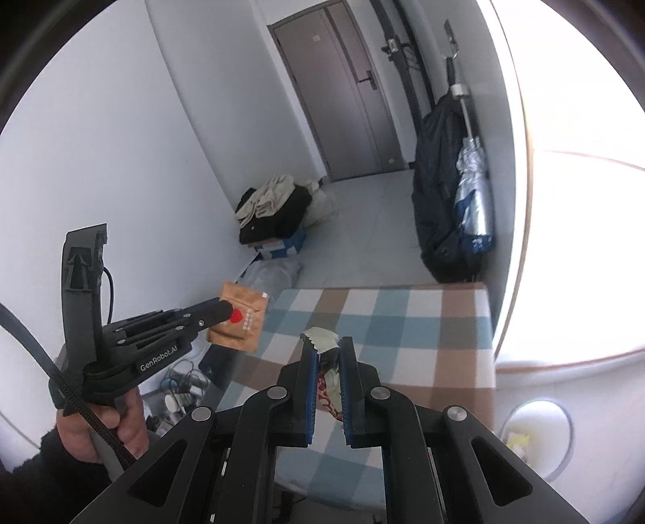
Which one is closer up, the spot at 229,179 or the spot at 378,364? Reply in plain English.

It looks like the spot at 378,364 is nearer.

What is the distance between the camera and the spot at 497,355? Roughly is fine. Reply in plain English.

0.5 metres.

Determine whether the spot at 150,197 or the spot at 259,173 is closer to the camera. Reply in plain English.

The spot at 150,197 is the nearer one.

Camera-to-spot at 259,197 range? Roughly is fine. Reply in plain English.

About 1.4 metres.

